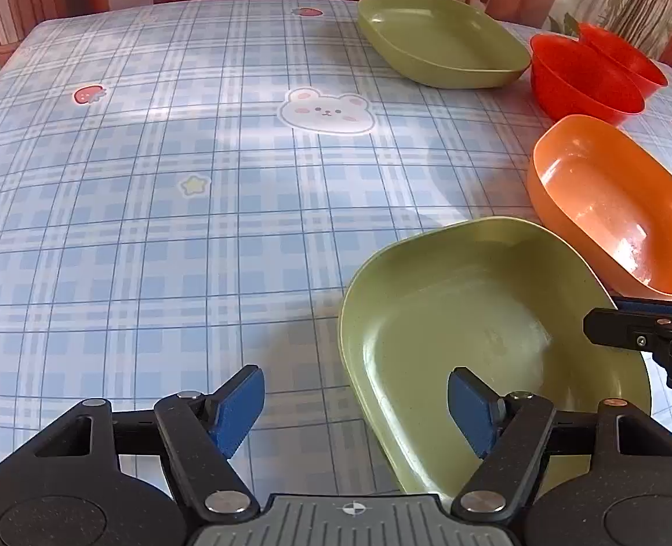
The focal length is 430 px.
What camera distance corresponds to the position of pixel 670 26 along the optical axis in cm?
49.9

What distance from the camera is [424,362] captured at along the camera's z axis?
0.187 meters

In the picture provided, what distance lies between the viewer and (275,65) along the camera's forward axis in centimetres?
30.6

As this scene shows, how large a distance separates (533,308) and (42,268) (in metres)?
0.262

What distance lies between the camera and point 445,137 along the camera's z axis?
0.282m

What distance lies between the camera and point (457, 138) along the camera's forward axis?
28.3 cm

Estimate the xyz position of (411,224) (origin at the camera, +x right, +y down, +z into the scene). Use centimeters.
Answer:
(4.2, -2.7, 23.8)

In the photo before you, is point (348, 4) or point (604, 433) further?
point (348, 4)

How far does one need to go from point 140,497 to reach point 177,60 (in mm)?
335

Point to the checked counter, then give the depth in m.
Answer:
(131, 203), 0.223 m

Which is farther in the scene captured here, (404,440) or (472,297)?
(472,297)

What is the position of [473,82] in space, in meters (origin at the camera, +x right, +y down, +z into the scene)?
(0.105, -0.147, 0.296)

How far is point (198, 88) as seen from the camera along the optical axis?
0.281m

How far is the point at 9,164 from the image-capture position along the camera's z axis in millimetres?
230

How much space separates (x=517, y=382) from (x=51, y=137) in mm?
327

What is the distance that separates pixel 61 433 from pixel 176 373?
0.108m

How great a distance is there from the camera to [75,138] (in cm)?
24.6
